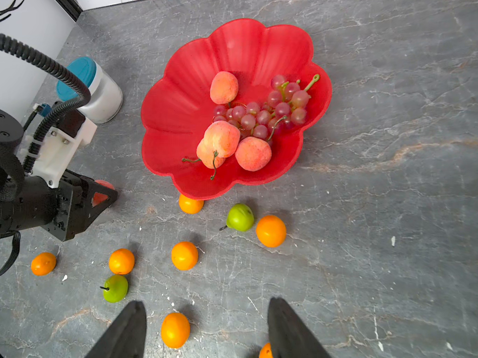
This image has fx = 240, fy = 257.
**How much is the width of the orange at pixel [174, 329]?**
roughly 3.1 cm

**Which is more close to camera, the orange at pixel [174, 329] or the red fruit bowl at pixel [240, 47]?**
the orange

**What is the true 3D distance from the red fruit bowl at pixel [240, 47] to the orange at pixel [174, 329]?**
roughly 35.9 cm

